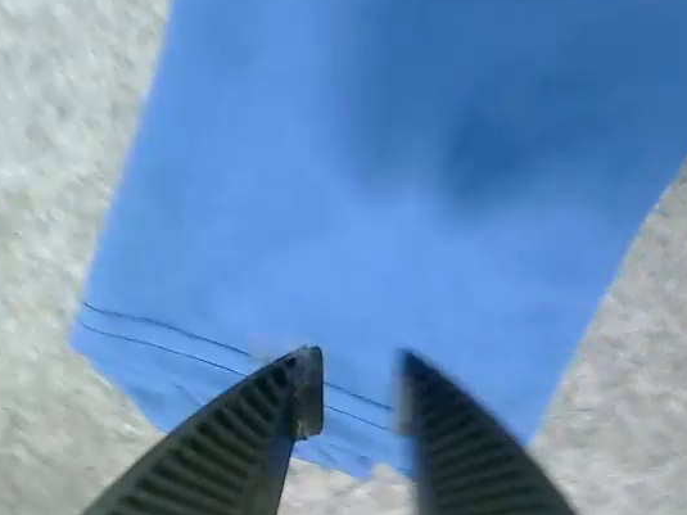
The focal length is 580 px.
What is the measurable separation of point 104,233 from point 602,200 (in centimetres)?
16.7

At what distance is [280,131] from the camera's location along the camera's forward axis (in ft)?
0.612

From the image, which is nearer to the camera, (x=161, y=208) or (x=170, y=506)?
(x=170, y=506)

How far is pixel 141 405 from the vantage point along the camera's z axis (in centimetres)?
22.5

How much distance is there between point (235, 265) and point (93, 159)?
0.060 metres

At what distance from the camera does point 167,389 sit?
8.71 inches

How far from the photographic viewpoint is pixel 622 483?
0.194 metres

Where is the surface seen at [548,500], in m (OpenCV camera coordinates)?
(0.031, 0.036, 0.085)

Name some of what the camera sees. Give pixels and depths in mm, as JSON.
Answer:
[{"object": "blue shirt", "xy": [428, 181], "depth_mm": 181}]

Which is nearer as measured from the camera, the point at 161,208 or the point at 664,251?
the point at 664,251

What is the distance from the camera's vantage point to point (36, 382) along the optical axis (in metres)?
0.233

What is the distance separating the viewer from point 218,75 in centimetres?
18.6

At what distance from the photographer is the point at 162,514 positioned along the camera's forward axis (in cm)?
8.3

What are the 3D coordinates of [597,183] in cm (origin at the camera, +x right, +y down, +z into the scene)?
(7.6, -2.2, 17.1)

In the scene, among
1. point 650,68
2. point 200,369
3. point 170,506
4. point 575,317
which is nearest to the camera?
point 170,506

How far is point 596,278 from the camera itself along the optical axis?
17.8cm

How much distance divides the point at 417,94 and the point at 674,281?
9.7 centimetres

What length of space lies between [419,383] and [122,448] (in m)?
0.161
